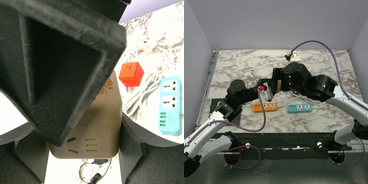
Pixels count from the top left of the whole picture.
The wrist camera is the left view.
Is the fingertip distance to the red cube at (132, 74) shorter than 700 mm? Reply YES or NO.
YES

